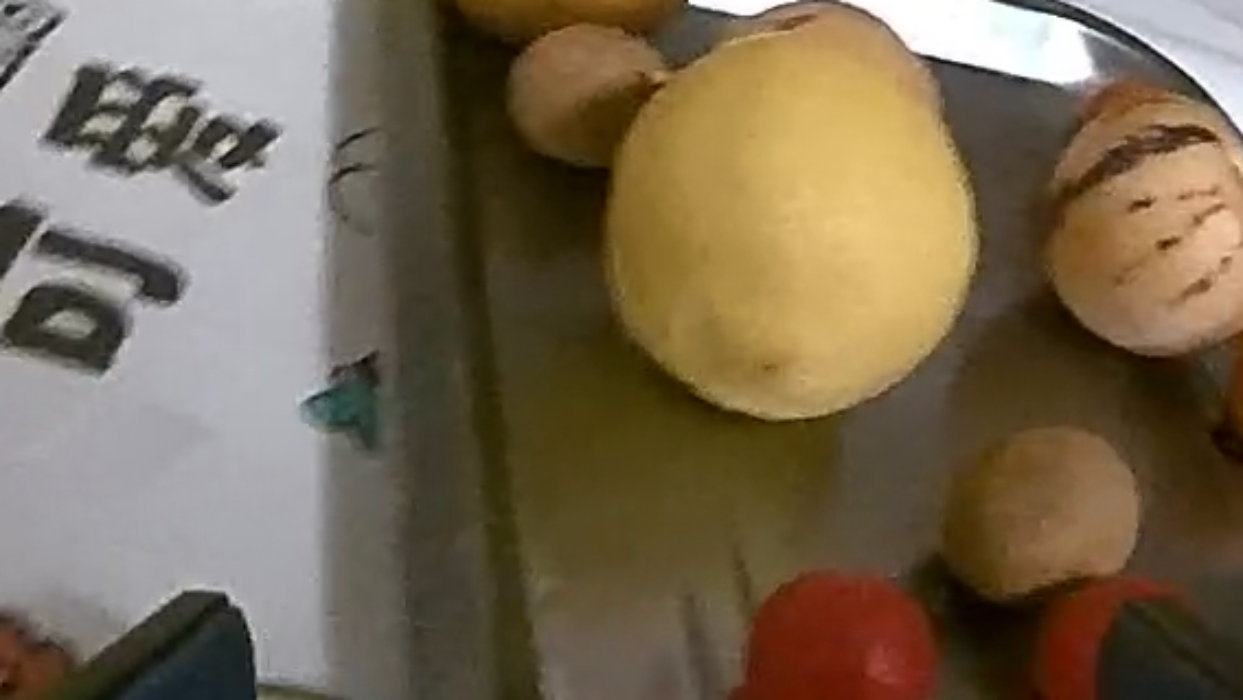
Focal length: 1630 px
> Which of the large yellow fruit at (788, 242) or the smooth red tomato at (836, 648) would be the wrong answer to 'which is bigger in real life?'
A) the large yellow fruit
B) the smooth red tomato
B) the smooth red tomato
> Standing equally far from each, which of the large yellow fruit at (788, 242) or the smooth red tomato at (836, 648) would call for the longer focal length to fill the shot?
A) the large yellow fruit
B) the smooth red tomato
B) the smooth red tomato
